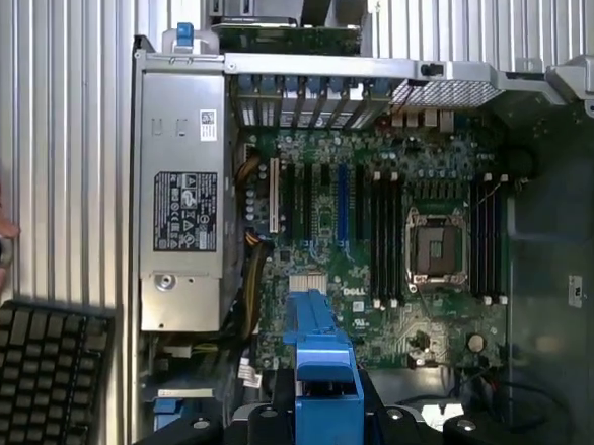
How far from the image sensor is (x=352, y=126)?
1.524 feet

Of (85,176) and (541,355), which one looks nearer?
(541,355)

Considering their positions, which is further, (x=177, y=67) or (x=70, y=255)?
(x=70, y=255)

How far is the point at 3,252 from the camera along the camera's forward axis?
463 millimetres

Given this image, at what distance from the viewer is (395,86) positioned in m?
0.36

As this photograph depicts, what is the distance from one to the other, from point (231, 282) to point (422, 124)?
29.1 centimetres

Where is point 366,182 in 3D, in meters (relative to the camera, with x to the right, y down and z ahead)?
(0.083, -0.048, 0.483)

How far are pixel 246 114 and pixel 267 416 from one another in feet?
1.20

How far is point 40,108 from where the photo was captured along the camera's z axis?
473 mm

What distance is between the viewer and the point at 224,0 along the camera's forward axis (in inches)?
18.80

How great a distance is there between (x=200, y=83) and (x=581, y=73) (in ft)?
1.08

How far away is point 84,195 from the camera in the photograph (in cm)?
47.5

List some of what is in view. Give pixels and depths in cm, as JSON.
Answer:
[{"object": "keyboard", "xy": [38, 385], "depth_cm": 43.4}, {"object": "motherboard", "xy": [372, 233], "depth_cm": 48.1}]

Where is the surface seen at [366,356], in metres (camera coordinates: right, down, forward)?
(0.084, 0.162, 0.481)

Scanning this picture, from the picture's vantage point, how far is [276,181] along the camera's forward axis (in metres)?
0.46

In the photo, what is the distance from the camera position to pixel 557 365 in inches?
16.18

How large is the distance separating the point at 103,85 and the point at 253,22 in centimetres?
20.4

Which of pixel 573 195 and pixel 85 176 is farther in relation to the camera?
pixel 85 176
